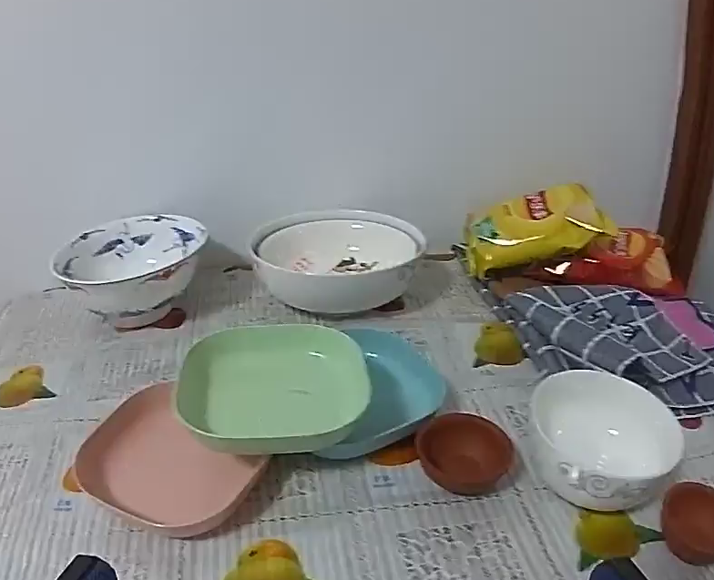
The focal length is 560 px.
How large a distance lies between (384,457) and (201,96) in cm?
47.5

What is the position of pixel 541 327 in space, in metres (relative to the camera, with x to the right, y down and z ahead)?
(0.177, 0.032, 0.520)

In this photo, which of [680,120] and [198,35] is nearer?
[198,35]

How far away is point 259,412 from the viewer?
16.40 inches

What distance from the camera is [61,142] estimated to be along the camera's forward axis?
62.0 centimetres

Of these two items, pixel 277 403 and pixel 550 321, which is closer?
pixel 277 403

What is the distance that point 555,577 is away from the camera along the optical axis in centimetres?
31.7

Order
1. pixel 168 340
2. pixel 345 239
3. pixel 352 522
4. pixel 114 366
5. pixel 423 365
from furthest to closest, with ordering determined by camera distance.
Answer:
pixel 345 239
pixel 168 340
pixel 114 366
pixel 423 365
pixel 352 522

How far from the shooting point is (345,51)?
0.645 m

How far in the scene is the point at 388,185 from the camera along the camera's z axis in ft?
2.392

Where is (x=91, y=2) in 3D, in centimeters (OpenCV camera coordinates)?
(-30.7, -36.1, 55.6)

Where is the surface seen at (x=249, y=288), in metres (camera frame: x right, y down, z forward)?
(-0.130, -0.004, 0.672)

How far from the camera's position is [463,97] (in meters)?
0.693

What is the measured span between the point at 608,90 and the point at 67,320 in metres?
0.771

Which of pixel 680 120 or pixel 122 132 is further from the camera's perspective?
pixel 680 120

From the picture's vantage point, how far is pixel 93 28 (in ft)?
1.876

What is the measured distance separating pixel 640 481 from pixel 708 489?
89 mm

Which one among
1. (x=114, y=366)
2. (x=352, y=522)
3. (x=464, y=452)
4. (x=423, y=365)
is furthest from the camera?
(x=114, y=366)

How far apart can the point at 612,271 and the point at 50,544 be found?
2.130ft

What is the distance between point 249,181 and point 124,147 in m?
0.166

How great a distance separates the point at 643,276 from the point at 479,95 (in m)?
0.307

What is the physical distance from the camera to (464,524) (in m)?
0.362

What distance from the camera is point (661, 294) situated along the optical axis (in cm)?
60.9
